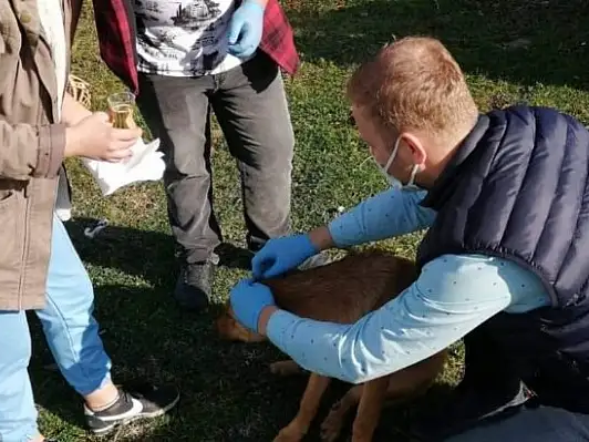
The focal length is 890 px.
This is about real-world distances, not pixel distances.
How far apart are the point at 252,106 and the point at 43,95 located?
1.31 meters

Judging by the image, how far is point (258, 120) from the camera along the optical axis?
142 inches

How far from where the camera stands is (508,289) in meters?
2.12

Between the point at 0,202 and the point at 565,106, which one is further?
the point at 565,106

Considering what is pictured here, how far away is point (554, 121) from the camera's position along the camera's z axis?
7.42ft

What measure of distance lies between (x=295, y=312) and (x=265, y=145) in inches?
39.4

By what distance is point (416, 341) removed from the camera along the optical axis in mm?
2231

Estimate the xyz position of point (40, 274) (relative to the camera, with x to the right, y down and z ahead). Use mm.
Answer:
(-715, 150, 2521)

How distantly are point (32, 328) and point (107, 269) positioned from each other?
1.53 feet

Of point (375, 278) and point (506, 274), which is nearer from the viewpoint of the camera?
point (506, 274)

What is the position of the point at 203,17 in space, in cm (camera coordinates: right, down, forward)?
(-34, -77, 336)

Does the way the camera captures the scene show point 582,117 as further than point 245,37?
Yes

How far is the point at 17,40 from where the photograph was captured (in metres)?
2.18

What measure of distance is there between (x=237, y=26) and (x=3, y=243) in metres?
1.29

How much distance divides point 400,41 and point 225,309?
1.85 metres

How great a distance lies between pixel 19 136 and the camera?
88.8 inches

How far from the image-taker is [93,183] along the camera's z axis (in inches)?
189

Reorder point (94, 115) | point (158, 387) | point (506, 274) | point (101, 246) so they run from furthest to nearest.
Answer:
point (101, 246) → point (158, 387) → point (94, 115) → point (506, 274)

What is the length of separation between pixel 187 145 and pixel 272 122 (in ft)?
1.18

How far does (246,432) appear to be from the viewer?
10.9ft

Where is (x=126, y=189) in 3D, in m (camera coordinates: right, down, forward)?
(-0.88, -0.16, 4.68)

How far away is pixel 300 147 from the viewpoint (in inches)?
193

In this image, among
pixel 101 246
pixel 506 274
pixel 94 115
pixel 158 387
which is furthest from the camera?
pixel 101 246
